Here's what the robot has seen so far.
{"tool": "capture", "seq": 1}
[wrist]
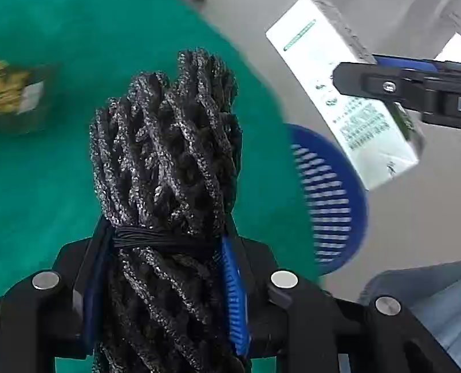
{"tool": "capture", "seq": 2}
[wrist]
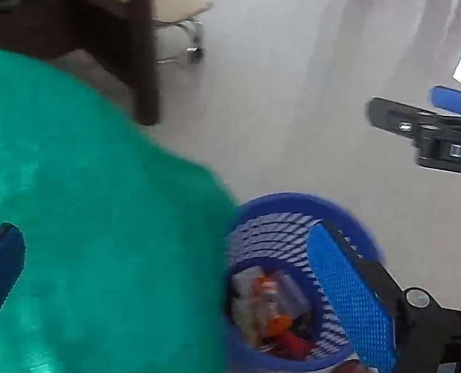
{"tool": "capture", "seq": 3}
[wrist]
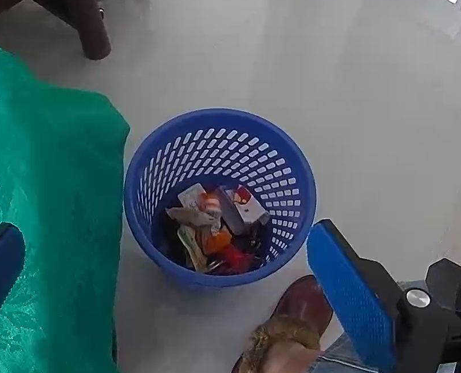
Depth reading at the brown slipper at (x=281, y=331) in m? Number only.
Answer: 0.523
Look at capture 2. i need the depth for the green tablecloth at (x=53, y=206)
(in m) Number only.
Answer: 0.187
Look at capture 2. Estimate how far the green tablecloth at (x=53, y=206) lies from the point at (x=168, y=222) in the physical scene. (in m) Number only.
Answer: 0.069
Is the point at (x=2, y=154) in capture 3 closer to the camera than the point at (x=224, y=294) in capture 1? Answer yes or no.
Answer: no
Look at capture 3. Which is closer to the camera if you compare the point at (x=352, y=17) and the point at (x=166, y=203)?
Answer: point at (x=166, y=203)
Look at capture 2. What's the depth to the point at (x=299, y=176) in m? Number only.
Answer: 0.859
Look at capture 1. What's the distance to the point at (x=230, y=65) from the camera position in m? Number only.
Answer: 0.291
